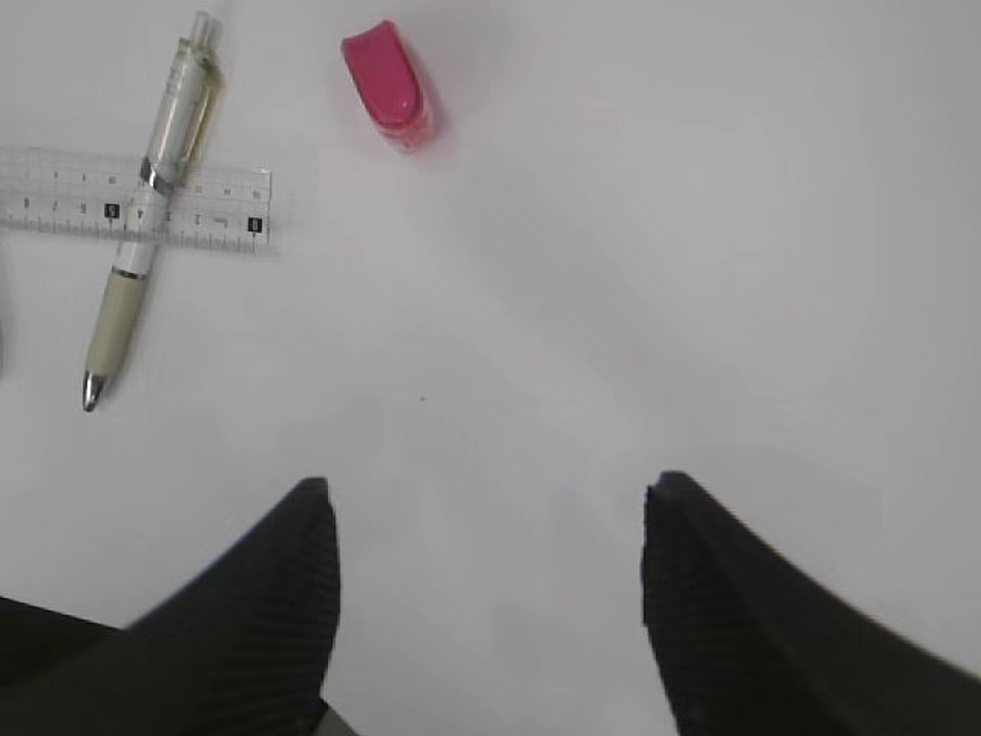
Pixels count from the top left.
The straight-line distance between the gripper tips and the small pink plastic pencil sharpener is 160 mm.
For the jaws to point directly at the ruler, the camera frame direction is up.
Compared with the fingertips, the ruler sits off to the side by 146 mm left.
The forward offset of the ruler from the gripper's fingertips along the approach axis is 167 mm.
